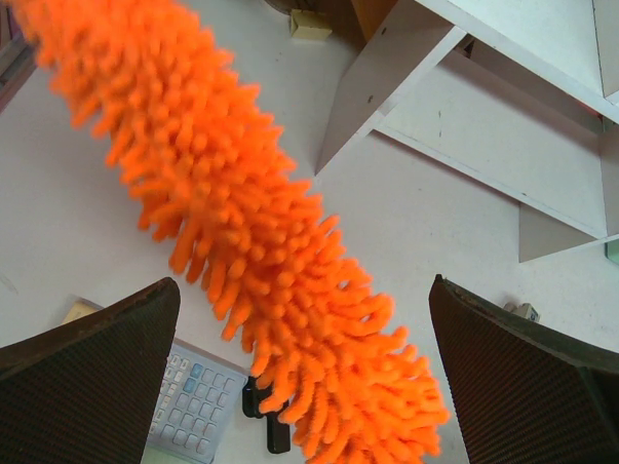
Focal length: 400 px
More than 9 inches between the camera and the point at column 466, row 111? Yes.
camera to the point at column 14, row 336 distance pls
I need it in inches. Round it. Spell it out. Thirteen inches.
What's the distance to the point at column 121, row 404 from the camera position (inches)? Round it. Spell it out. Four inches.
Tell me if the point at column 554, row 397 is farther away than the point at column 497, row 400. No.
Please tell me the depth of the point at column 394, row 70 as seen from the camera. I need it in inches. Round it. Spell it out. Fourteen inches.
